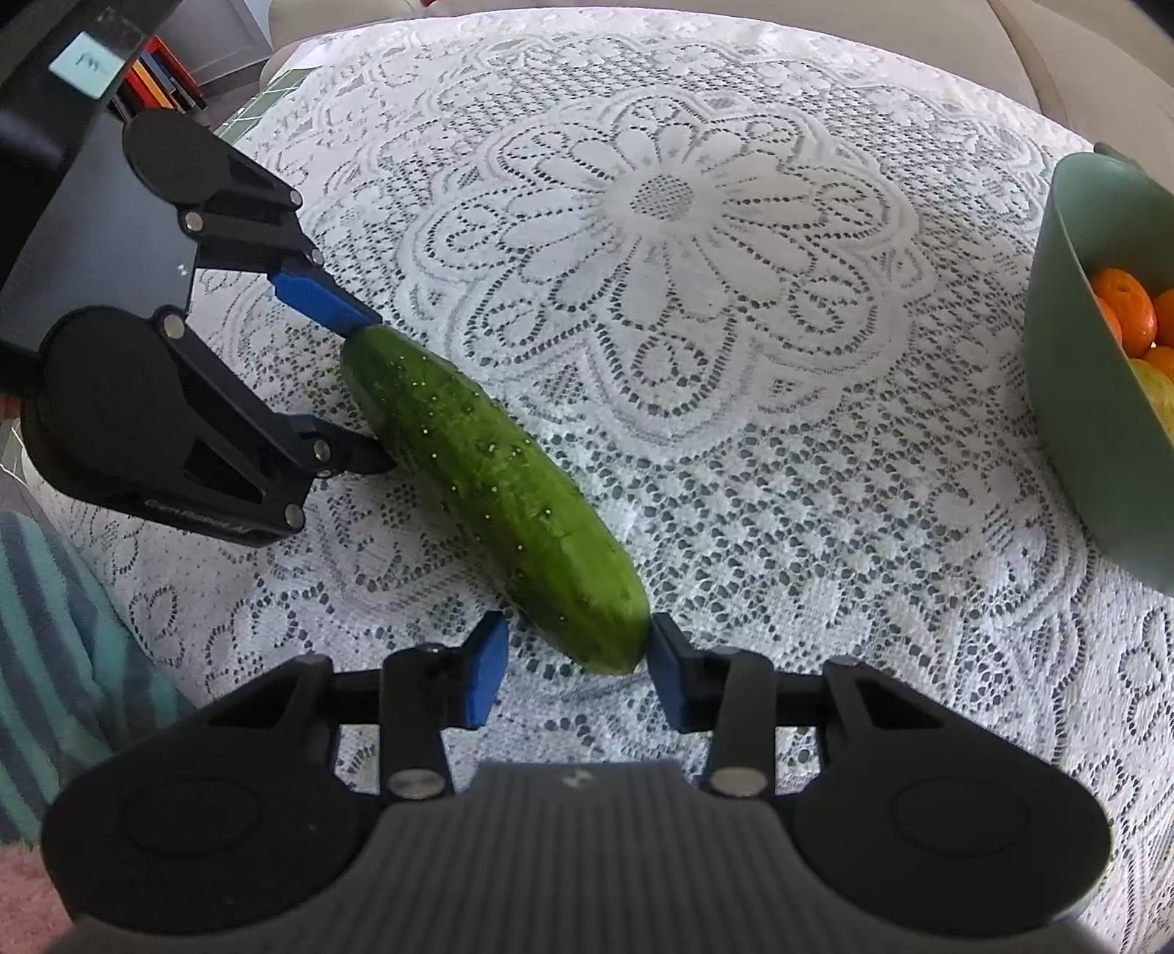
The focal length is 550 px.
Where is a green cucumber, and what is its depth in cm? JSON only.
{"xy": [556, 561], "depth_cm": 13.3}
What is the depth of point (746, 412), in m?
0.19
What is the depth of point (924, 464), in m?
0.17
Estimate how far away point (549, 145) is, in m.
0.27
